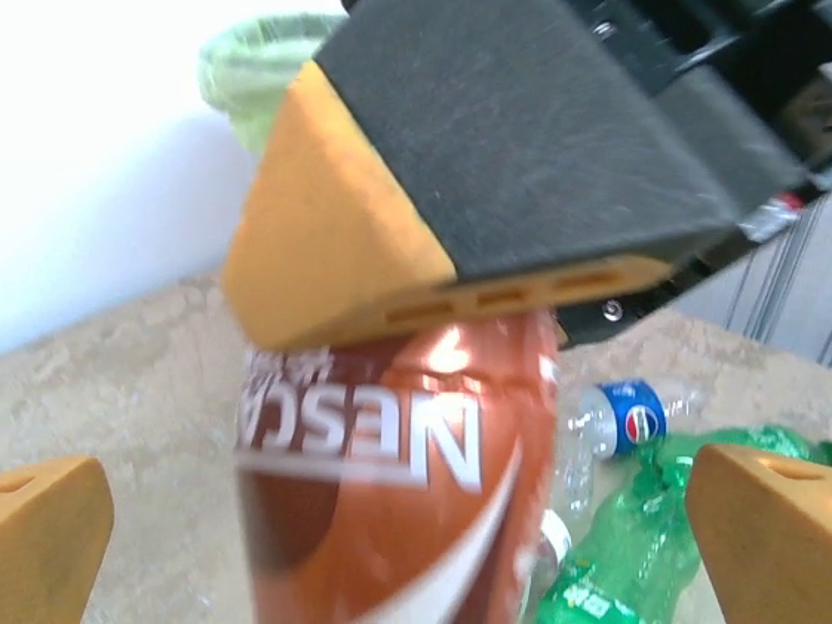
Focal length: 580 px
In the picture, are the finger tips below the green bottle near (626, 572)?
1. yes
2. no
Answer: 2
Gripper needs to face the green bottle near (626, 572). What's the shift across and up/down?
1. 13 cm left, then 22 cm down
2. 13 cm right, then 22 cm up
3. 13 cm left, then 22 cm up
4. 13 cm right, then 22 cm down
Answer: 4
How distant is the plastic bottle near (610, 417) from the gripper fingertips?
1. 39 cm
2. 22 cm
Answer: 1
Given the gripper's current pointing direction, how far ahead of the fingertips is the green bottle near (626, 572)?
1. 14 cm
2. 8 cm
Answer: 1
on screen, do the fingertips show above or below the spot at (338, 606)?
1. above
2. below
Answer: 1
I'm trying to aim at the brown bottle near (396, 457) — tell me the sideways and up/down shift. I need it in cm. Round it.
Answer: 0 cm right, then 1 cm up
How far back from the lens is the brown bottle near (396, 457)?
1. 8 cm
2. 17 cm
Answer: 1
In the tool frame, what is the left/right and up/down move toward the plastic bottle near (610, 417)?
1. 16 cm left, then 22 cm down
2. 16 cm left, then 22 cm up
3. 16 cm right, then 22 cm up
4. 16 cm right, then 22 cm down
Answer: 4
